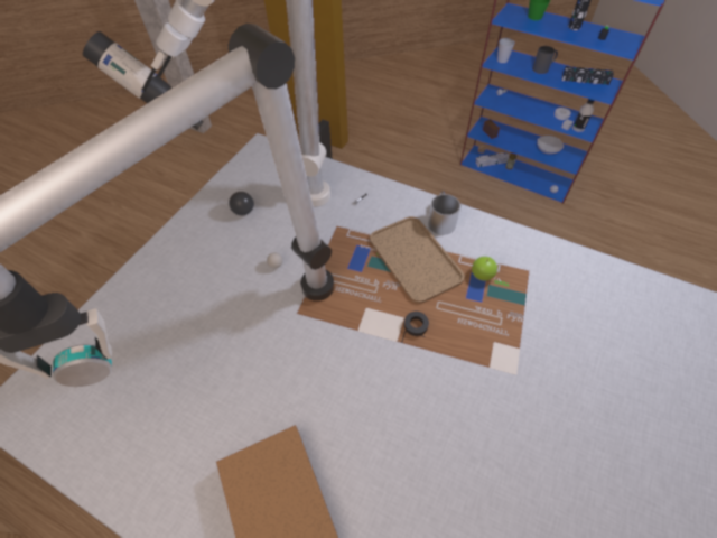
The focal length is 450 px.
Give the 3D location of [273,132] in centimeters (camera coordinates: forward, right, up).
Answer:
(71.1, -13.5, 21.7)

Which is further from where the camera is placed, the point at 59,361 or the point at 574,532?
the point at 574,532

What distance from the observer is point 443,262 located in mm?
1183

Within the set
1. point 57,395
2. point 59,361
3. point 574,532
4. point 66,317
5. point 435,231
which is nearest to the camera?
point 66,317

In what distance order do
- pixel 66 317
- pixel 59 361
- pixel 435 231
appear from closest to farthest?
pixel 66 317, pixel 59 361, pixel 435 231

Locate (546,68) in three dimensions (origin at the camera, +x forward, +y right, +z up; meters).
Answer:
(2.048, 0.862, 0.919)

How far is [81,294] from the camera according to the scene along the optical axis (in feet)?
7.07

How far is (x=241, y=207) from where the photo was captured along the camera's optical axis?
1.25m

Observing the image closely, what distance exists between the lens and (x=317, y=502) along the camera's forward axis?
82.5 centimetres

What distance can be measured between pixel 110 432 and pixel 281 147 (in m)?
0.71

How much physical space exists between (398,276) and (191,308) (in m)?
0.53

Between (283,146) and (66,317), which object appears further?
(283,146)

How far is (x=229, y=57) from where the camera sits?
1.953 ft

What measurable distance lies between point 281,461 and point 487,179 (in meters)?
2.09

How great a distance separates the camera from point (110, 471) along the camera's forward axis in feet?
2.97

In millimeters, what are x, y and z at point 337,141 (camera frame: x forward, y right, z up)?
(2688, -125, 767)

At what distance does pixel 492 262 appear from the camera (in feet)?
3.65

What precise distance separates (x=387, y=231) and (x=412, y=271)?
0.15m

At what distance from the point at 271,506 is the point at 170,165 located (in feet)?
7.69

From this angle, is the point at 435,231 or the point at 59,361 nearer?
the point at 59,361

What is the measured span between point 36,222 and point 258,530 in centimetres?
62.5

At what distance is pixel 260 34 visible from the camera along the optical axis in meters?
0.60

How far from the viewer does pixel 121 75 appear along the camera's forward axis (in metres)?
1.10
